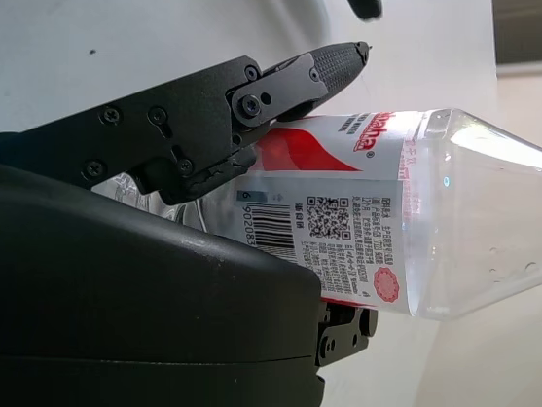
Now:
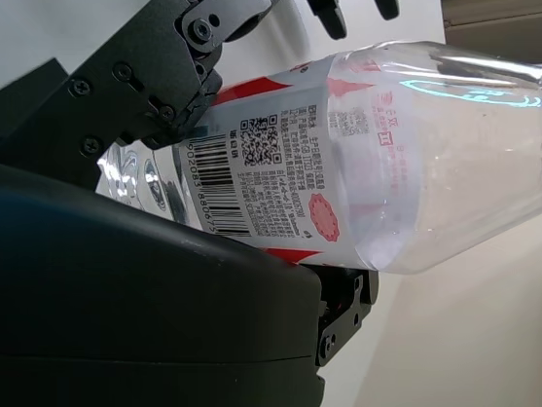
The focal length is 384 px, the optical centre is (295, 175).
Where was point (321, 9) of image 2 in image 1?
out of view
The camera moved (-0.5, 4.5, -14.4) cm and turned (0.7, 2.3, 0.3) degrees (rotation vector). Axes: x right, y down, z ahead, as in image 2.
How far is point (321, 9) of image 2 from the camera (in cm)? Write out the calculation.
Same point in image 1: out of view, so can't triangulate
Depth by eye ≈ 37.4 cm
